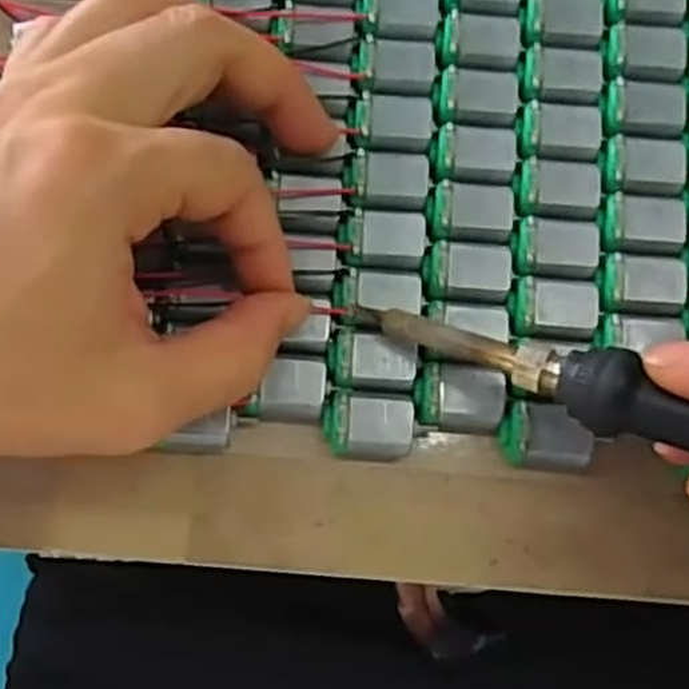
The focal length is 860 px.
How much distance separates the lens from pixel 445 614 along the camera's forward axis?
1.463 ft

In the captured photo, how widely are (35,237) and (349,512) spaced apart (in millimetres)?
133

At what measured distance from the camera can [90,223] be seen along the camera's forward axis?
187 mm

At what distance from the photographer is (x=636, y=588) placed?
269mm

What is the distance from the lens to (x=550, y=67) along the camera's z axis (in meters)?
0.29

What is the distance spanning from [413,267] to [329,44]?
0.08 meters

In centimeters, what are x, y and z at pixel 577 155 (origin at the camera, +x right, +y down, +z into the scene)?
(7.4, -6.0, 28.2)

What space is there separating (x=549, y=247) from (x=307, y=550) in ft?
0.40

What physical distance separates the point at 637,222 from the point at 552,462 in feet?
0.27

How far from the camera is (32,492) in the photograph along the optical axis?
0.859 feet

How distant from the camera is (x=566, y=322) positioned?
26.9 centimetres

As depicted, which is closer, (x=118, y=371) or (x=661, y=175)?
(x=118, y=371)

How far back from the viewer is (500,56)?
0.29 m

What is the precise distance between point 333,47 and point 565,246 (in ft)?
0.32

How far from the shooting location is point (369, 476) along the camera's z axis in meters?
0.27

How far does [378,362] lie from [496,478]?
0.175 ft

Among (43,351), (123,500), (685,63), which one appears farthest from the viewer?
(685,63)

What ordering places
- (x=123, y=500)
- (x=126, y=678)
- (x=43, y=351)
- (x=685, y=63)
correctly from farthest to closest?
(x=126, y=678) → (x=685, y=63) → (x=123, y=500) → (x=43, y=351)

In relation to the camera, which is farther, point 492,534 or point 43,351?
point 492,534

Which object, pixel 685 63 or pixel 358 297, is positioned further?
pixel 685 63

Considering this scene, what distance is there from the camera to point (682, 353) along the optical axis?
207 mm

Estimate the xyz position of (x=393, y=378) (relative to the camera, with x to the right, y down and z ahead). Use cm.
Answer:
(1.5, 1.0, 26.2)

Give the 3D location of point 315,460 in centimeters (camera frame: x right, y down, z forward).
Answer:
(-0.9, 3.7, 27.1)
